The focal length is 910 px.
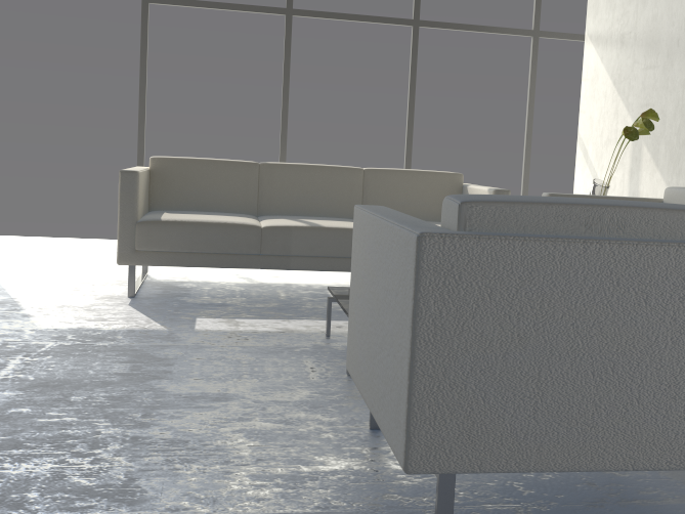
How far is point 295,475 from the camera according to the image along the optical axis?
6.74 feet

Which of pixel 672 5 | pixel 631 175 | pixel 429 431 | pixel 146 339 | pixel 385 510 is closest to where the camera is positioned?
pixel 429 431

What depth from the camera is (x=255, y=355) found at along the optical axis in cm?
323

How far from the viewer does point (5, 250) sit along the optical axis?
587cm

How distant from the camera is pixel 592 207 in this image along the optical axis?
1684 mm

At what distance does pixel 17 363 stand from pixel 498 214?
6.25ft

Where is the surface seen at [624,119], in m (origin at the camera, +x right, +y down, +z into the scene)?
(1.69, -0.83, 5.35)

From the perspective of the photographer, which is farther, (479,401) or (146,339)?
(146,339)

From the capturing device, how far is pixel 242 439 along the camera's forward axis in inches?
90.3

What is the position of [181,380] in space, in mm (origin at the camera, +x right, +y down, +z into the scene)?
(-493, 380, 2849)

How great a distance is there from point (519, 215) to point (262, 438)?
3.23 feet

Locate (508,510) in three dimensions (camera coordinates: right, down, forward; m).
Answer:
(0.35, 0.53, 1.89)

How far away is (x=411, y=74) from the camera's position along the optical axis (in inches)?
271

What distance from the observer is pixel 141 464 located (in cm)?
209

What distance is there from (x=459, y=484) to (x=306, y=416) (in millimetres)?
609

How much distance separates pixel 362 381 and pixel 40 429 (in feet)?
2.73

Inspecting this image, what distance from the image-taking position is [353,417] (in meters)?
2.52

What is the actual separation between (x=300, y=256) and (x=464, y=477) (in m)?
2.42

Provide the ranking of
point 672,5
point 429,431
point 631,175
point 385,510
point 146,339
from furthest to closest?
point 631,175, point 672,5, point 146,339, point 385,510, point 429,431

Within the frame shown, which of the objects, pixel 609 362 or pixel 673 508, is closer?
pixel 609 362

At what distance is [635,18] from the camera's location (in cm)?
524

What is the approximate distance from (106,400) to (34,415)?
0.71 feet

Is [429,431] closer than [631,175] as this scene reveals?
Yes
